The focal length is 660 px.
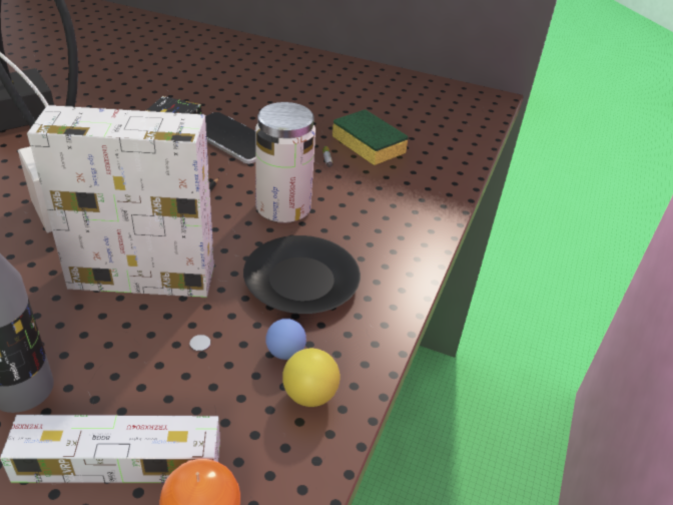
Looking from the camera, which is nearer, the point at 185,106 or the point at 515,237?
the point at 185,106

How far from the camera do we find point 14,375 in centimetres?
59.7

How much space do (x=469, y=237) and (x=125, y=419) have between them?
1023 millimetres

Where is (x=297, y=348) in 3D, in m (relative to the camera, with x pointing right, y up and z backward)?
(-0.040, -0.099, -0.684)

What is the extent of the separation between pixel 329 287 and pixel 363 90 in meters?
0.54

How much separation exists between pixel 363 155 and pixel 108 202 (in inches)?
17.88

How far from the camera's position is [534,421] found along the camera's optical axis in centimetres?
156.8

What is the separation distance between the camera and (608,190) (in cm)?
235.8

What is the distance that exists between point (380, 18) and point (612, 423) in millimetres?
840

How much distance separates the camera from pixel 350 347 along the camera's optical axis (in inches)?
28.58

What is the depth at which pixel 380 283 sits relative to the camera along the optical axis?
2.658ft

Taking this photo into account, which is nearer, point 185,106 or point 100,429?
point 100,429

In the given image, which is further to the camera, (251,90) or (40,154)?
(251,90)

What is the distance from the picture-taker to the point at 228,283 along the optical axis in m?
0.79

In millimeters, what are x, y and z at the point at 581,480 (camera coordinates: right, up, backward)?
(458, -427, -1254)

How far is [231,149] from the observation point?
3.301ft

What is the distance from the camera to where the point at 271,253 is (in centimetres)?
82.2
